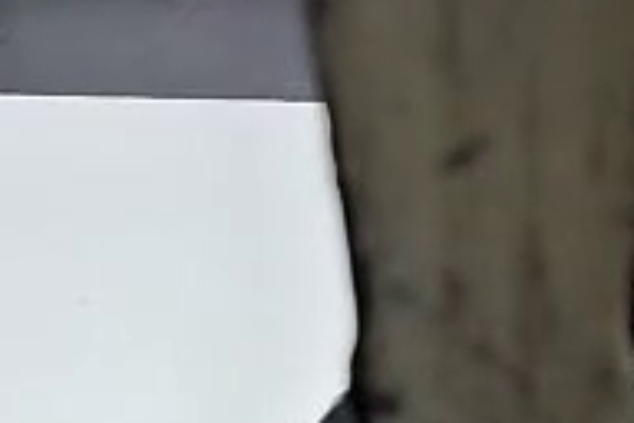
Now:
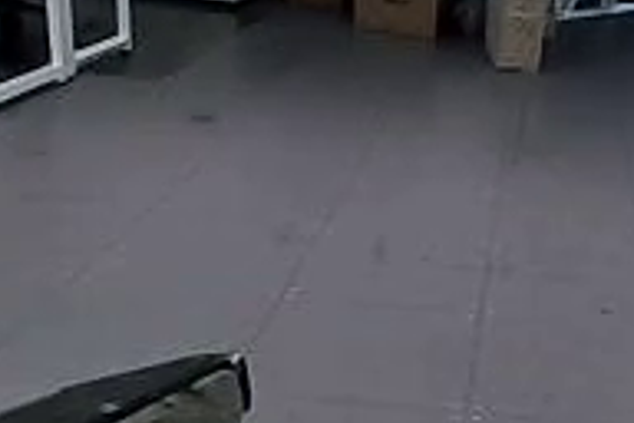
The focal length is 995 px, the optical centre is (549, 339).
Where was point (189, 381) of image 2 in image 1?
on the gripper
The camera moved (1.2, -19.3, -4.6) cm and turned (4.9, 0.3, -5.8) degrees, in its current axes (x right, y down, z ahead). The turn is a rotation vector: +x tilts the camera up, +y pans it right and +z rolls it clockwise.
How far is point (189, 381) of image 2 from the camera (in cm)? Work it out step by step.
Match in image 1: it moves with the camera, so can't triangulate
Depth by eye: about 8.9 cm
